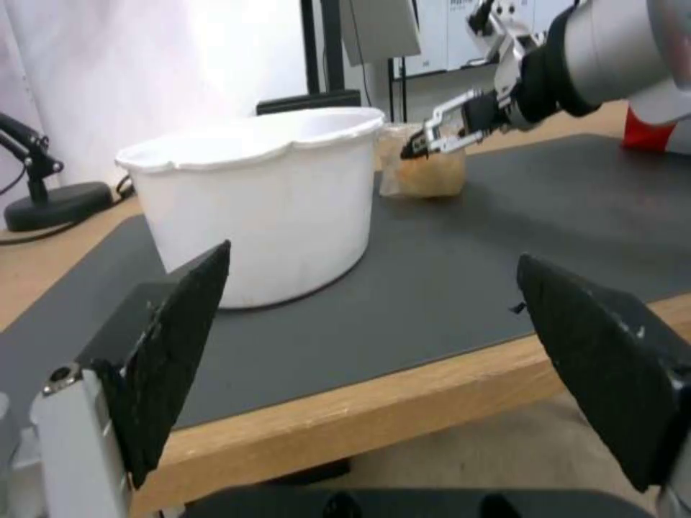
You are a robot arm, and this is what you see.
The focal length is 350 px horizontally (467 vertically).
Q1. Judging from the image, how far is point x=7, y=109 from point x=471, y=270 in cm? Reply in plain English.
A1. Approximately 84.9 centimeters.

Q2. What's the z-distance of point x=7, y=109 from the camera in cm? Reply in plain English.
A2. About 64.8 centimeters.

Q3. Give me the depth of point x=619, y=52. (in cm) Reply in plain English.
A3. Depth: 24.9 centimeters.

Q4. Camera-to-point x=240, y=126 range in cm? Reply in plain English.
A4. The camera is 41.9 centimeters from point x=240, y=126.

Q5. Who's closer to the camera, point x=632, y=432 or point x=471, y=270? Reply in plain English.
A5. Point x=632, y=432 is closest.

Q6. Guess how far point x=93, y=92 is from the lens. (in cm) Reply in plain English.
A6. Around 69.5 centimeters.

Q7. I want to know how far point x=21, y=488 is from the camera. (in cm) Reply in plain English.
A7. Roughly 6.5 centimeters.

